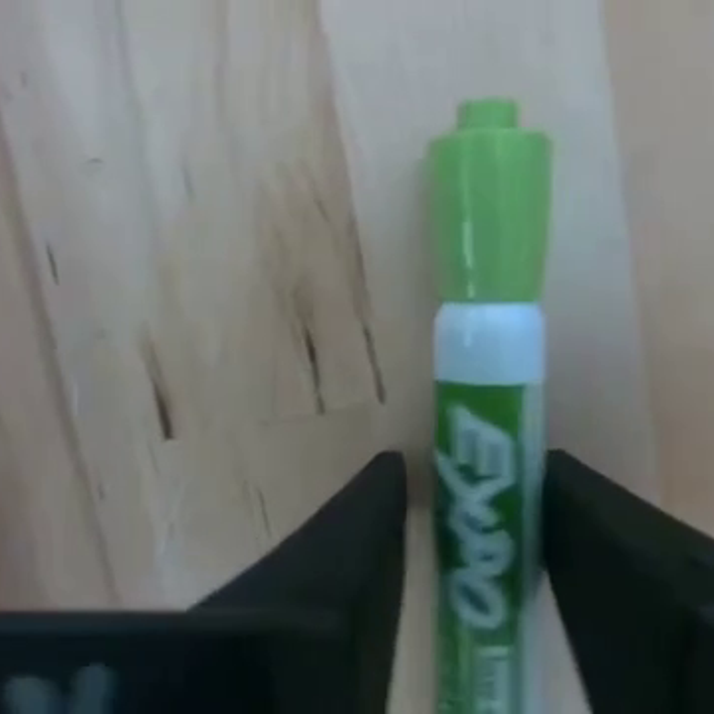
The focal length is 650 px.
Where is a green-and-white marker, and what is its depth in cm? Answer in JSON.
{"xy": [492, 157], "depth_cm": 7.9}
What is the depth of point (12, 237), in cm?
9.0
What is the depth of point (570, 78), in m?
0.087
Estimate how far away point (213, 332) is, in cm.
9.2
